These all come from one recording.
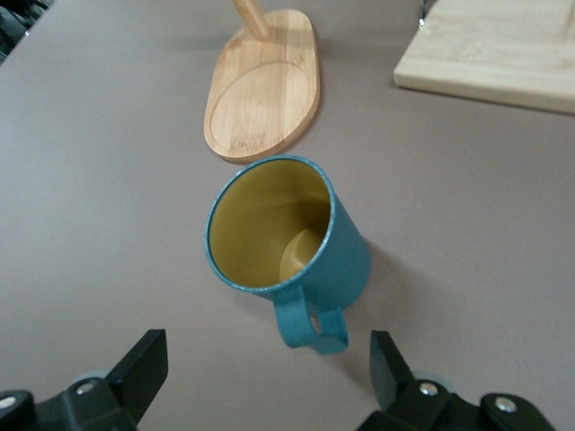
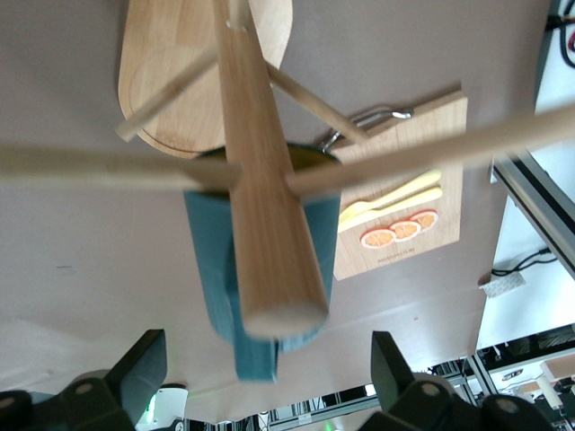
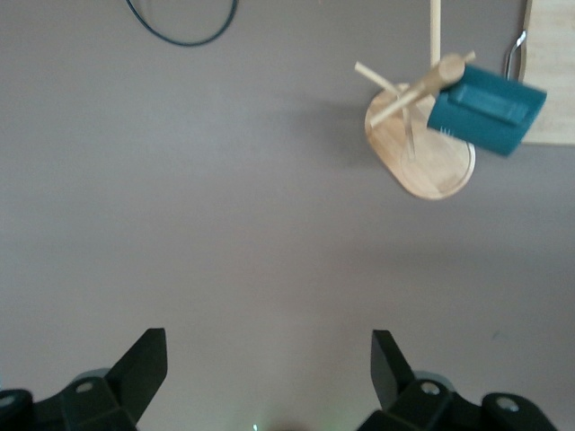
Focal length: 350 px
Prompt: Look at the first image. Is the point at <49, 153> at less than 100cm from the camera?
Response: Yes

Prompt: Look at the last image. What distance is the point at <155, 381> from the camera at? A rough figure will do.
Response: 14cm

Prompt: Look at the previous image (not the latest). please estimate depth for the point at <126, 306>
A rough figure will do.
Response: 64cm

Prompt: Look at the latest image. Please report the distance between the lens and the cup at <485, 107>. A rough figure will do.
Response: 35cm

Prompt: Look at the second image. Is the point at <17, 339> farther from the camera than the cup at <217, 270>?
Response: Yes

